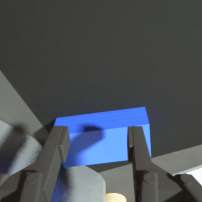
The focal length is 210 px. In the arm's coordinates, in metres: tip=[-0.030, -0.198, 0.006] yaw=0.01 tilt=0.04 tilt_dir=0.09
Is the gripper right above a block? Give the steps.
Block: at (101, 135)
Going straight down, the gripper lands at: (100, 95)
Error right in the image ~ 0.001 m
Error up in the image ~ -0.020 m
Image right, in the arm's axes = (cos(yaw), sin(yaw)) = (cos(0.01), sin(0.01)) = (1.000, 0.010)
Image up, in the arm's axes = (-sin(yaw), cos(yaw)) = (-0.010, 1.000)
Move = error right * image right + error up * image up = 0.001 * (1.000, 0.010) + (-0.020) * (-0.010, 1.000) = (0.001, -0.020) m
New position = tip + move = (-0.030, -0.198) + (0.001, -0.020) = (-0.029, -0.218) m
Distance to move = sqrt(0.001**2 + (-0.020)**2) = 0.02002 m
Lined up (within 0.02 m)? 0.02002 >= 0.02, so no
